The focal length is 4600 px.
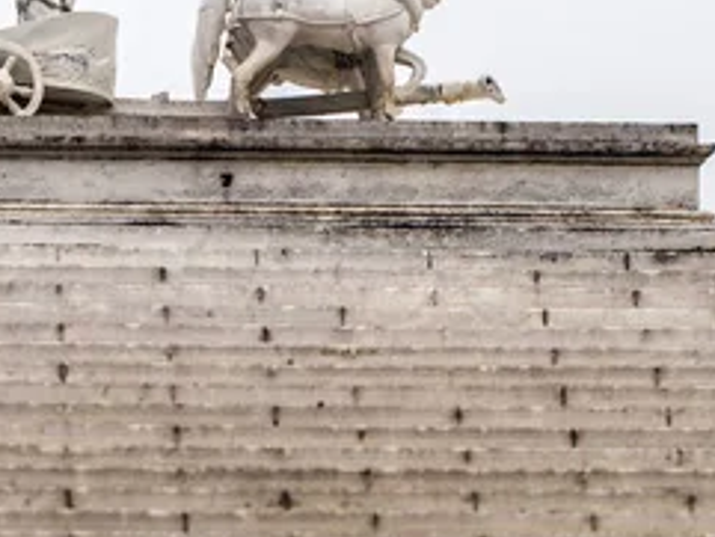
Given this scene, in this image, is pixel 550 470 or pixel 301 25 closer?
pixel 550 470

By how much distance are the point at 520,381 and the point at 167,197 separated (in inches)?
225

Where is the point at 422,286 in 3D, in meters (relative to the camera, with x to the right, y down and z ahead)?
(0.59, 0.16, 41.87)

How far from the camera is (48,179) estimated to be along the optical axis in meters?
44.0

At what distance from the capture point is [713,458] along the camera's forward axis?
126 feet

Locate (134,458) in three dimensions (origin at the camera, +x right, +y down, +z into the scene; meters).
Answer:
(-1.84, 1.57, 38.04)

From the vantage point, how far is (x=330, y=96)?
45.7 meters

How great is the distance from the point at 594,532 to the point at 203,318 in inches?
199

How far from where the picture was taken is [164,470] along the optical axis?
37.8 metres

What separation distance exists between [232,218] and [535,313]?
389 cm

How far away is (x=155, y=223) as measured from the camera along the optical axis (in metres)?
43.6

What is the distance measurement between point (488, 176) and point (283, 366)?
5519mm

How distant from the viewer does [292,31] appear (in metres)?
45.0

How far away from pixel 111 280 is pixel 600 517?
6135 mm

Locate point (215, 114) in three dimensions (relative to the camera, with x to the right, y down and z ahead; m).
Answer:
(-1.39, -1.51, 44.91)

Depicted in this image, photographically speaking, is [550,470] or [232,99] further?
[232,99]

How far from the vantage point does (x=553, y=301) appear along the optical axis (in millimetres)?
41650

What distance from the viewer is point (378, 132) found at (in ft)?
146

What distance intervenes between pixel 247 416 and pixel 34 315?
2915 mm

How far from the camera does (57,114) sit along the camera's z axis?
45.2 m

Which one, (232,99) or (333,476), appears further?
(232,99)
